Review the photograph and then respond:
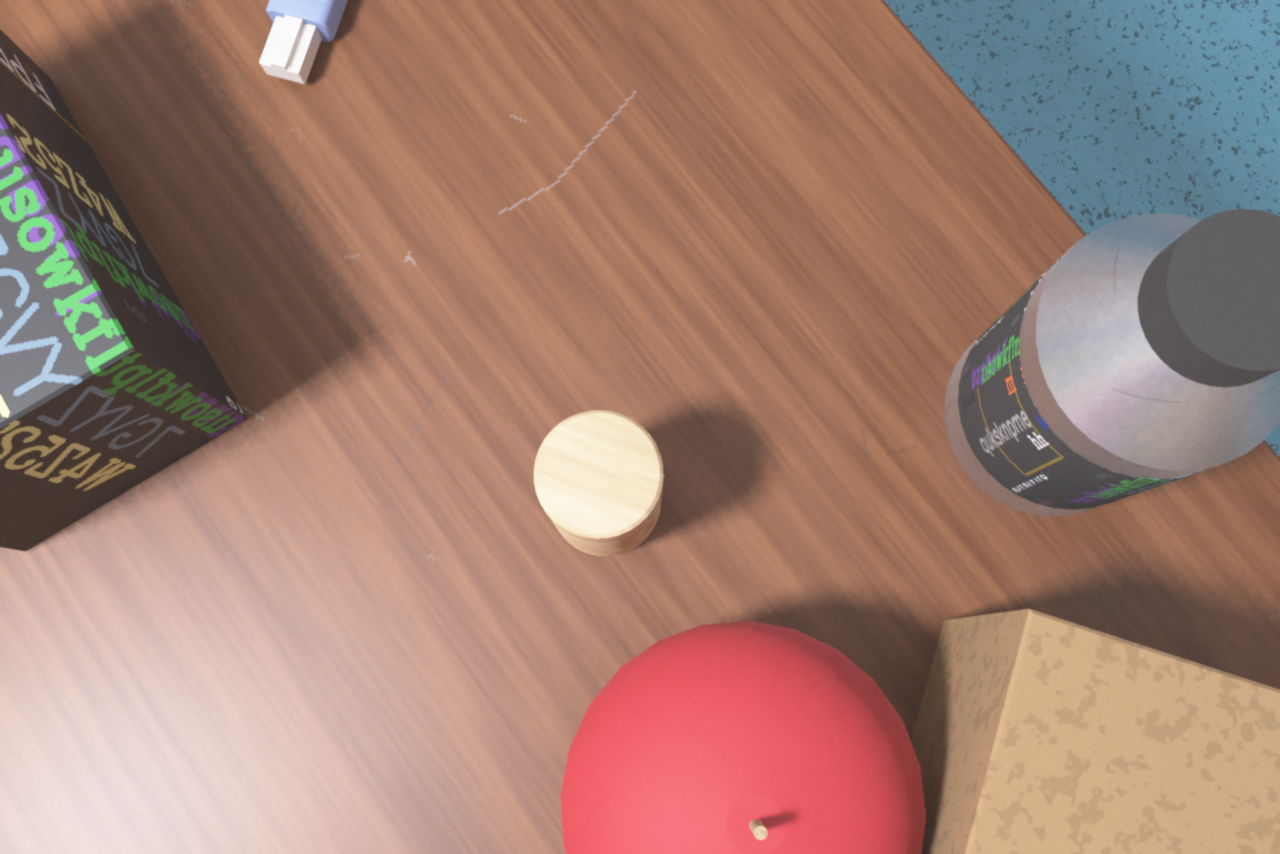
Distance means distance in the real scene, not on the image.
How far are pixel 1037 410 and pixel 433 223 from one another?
0.561ft

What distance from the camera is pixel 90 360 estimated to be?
0.251 meters

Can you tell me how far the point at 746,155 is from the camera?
1.108ft

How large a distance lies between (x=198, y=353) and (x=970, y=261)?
0.209m

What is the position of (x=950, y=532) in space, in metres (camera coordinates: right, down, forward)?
(0.082, 0.028, 0.317)

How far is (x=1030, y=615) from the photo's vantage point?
0.242 m

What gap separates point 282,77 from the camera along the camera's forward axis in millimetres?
339

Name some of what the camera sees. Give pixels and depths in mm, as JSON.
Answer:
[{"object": "cylinder", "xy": [600, 481], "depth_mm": 271}, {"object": "plug", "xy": [298, 35], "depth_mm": 335}]

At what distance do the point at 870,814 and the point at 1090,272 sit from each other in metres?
0.117

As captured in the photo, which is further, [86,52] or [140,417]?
[86,52]

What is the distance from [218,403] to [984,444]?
191 mm

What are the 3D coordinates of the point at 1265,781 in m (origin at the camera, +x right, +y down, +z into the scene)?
(0.122, 0.069, 0.235)

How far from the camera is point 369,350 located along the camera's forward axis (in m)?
0.328

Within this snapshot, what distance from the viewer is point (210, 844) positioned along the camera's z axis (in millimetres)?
303

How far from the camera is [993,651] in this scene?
10.16 inches

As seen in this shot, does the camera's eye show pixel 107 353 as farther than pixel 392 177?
No

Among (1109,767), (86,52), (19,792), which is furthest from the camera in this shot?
(86,52)

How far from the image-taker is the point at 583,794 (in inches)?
9.84
